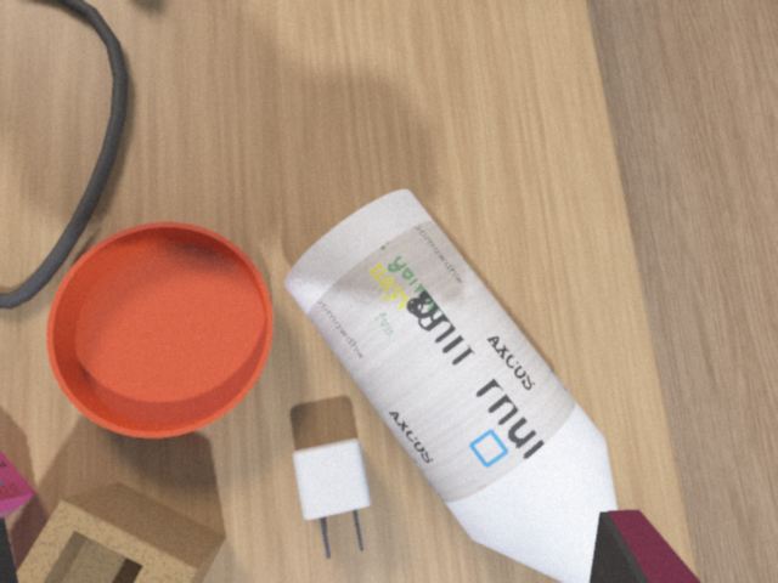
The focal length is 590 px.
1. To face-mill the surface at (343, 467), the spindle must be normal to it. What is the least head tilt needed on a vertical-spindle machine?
0 deg.
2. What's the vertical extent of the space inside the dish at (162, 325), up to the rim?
0.015 metres.
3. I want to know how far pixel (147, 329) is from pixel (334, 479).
0.098 metres.
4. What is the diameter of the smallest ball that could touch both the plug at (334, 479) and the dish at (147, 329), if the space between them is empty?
0.029 metres.
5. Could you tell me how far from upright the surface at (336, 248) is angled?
68 deg.
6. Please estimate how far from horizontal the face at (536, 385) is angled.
31 deg.
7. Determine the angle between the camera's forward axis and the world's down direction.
14 deg.
